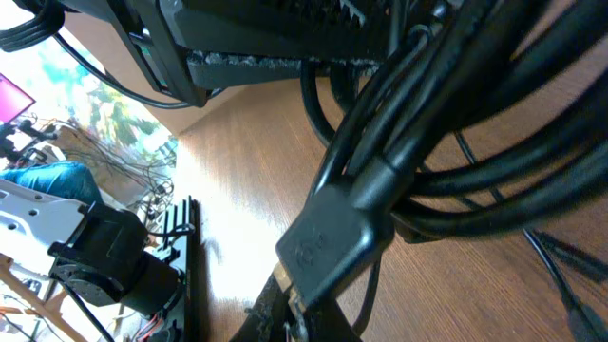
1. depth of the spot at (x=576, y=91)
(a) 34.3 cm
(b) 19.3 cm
a
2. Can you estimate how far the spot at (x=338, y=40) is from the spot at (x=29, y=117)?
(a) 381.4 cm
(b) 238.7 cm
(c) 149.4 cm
b
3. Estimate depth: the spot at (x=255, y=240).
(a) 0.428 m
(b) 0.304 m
a
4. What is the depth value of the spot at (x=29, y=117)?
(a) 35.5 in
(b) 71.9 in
b
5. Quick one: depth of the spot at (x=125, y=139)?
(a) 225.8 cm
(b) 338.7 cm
a
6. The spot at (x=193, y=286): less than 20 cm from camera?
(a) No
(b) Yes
a
